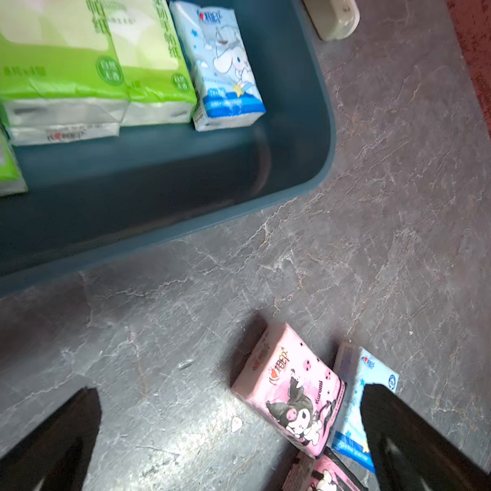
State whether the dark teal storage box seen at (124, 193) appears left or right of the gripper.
left
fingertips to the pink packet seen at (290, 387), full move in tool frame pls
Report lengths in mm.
right 39 millimeters, down 73 millimeters and forward 60 millimeters
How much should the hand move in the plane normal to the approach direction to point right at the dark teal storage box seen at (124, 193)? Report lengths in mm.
left 67 millimeters and up 36 millimeters
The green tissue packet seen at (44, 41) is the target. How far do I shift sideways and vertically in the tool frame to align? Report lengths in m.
left 0.075 meters and up 0.106 meters
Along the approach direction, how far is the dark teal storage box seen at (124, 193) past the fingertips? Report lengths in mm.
106 millimeters
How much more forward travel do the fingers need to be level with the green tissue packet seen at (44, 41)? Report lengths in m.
0.072 meters
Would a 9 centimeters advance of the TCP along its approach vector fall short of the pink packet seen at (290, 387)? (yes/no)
no
